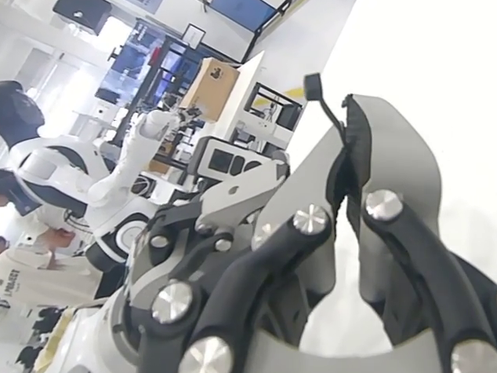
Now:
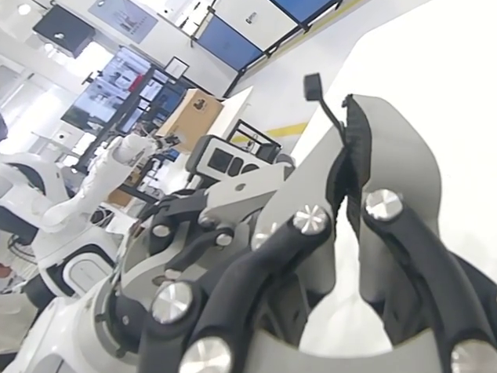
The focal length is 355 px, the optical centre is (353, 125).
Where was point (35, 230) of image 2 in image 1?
[84, 205]
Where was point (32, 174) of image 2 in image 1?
[72, 155]
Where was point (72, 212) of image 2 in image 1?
[112, 187]
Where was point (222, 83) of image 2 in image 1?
[239, 46]
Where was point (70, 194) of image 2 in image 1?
[110, 169]
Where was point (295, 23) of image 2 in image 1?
out of view
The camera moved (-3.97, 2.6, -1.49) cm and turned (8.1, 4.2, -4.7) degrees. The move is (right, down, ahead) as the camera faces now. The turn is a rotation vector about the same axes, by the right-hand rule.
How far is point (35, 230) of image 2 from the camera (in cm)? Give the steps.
In image 1: (84, 205)
Lens distortion: too large to triangulate
Estimated depth ≈ 129.2 cm
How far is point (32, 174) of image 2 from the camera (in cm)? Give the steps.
In image 1: (72, 155)
Lens distortion: too large to triangulate
Estimated depth ≈ 131.5 cm
